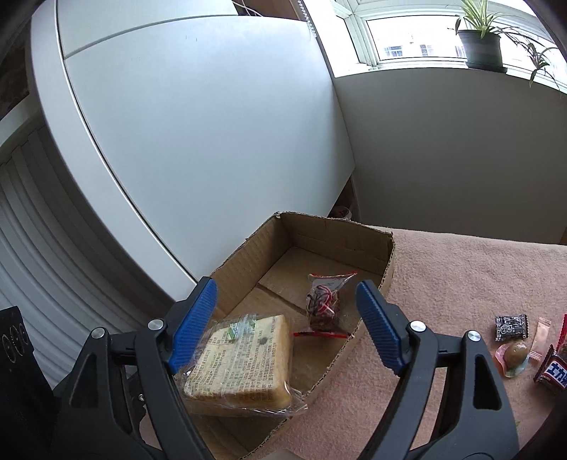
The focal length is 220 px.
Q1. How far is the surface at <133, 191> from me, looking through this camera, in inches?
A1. 7.6 in

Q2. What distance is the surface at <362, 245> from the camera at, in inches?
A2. 9.0 in

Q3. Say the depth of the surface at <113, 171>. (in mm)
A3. 170 mm

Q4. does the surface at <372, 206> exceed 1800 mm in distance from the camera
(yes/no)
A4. no

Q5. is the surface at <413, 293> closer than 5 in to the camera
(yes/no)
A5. no

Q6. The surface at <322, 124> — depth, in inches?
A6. 20.2 in

